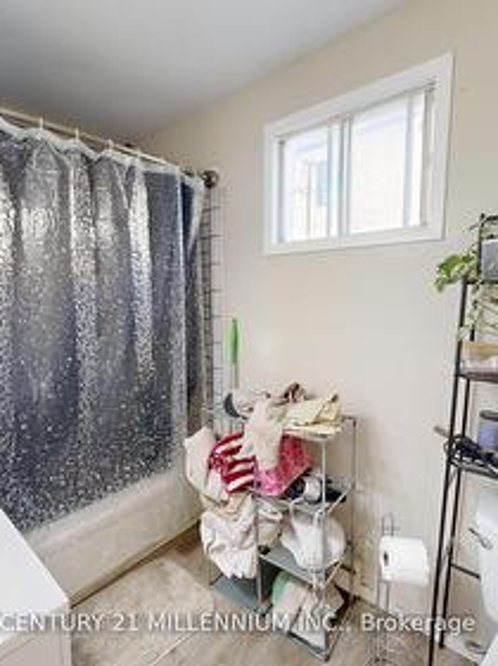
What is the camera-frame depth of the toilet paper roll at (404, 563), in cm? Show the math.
Edge pixels: (378, 561), (430, 561)
Real size parallel to the image plane ≈ 15.9 cm
Size in the image = 430 − 378 = 52 px
Focal length ≈ 390 px
Depth = focal length × real size / size in the image = 390 × 15.9 / 52 = 119.2 cm
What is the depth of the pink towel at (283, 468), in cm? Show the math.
Edge pixels: (305, 441), (259, 494)
Real size parallel to the image plane ≈ 26.1 cm
Size in the image = √((305 − 259)² + (494 − 441)²) = 70 px
Depth = focal length × real size / size in the image = 390 × 26.1 / 70 = 145.4 cm
